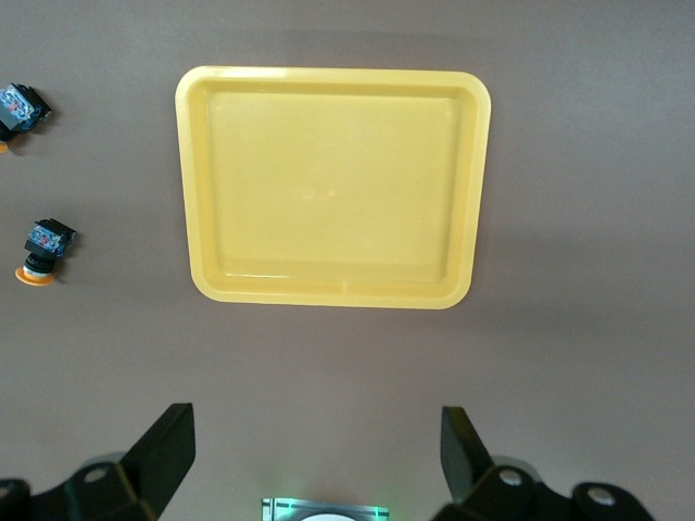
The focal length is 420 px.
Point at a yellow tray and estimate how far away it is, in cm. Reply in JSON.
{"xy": [333, 179], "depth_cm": 49.2}
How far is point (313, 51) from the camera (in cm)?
45.1
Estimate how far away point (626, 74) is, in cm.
44.8
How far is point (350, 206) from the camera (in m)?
0.50
